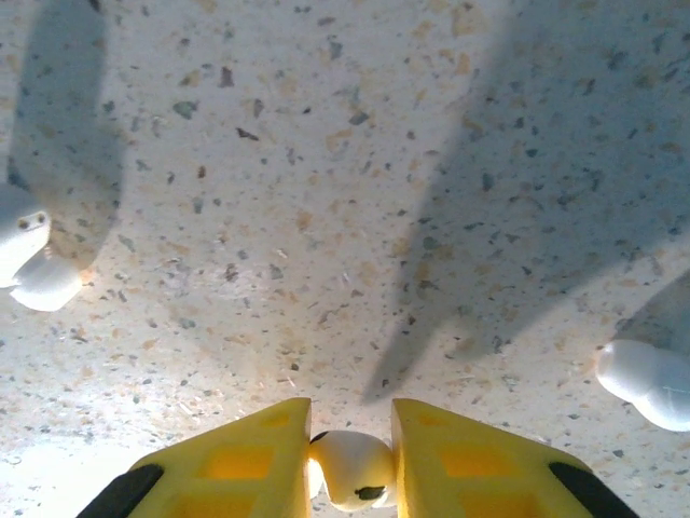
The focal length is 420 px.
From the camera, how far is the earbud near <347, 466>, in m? 0.082 m
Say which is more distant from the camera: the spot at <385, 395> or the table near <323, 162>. the spot at <385, 395>
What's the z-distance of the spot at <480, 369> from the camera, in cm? 9.7 cm
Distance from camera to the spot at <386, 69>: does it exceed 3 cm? yes
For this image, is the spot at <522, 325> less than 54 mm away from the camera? no
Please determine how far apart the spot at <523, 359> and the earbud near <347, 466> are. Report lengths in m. 0.045 m
